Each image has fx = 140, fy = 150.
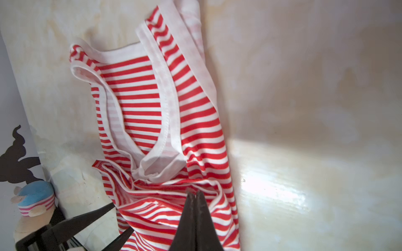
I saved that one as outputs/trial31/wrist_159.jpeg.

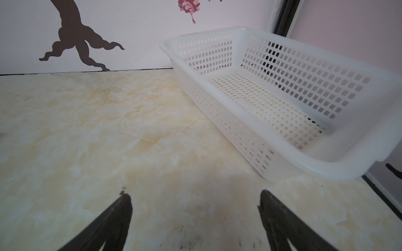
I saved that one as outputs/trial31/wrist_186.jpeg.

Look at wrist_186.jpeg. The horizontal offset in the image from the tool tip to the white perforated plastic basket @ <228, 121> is 0.050 metres right.
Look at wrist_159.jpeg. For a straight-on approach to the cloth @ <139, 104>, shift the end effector 0.064 metres left and 0.028 metres up.
